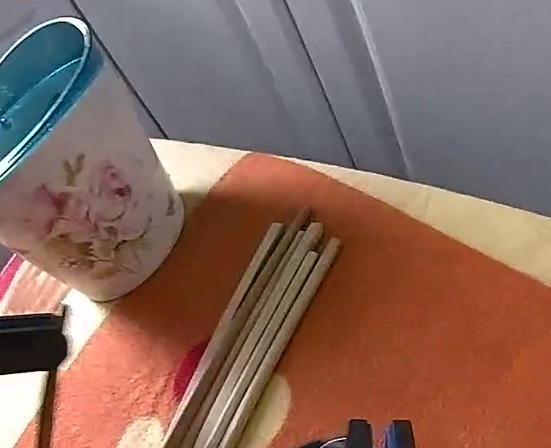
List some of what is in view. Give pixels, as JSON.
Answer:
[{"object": "fork", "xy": [44, 440]}]

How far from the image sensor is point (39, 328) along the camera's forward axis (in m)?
0.189

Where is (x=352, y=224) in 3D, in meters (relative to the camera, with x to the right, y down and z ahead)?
(0.038, 0.000, 0.241)

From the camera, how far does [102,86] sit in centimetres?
23.1

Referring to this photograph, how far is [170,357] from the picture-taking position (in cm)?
23.8

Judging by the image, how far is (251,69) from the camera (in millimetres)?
646

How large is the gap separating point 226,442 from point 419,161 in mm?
486

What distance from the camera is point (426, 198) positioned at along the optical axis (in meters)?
0.232

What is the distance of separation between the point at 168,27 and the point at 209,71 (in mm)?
94

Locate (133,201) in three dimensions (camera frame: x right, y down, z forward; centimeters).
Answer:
(-7.8, -1.4, 26.1)

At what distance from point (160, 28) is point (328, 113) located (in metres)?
0.291

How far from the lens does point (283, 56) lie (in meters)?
0.591

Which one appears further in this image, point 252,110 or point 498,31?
point 252,110

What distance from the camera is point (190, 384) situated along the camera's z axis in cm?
21.3

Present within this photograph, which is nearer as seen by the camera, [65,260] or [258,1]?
[65,260]

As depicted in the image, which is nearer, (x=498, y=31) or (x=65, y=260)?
(x=65, y=260)

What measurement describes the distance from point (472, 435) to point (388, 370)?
43 mm

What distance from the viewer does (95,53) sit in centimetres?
23.4
